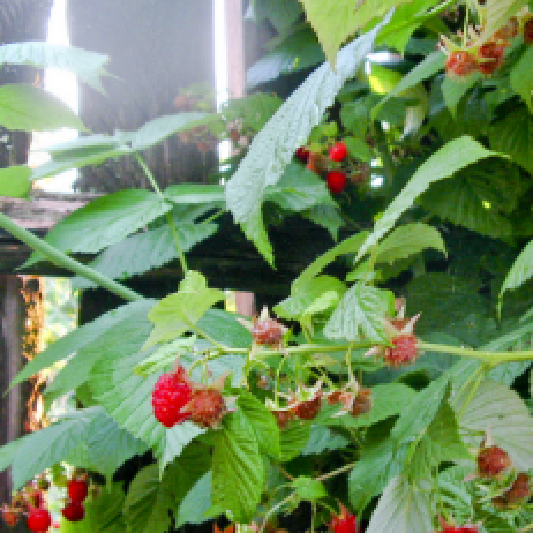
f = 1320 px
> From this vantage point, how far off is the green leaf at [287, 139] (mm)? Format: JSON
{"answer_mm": 443}
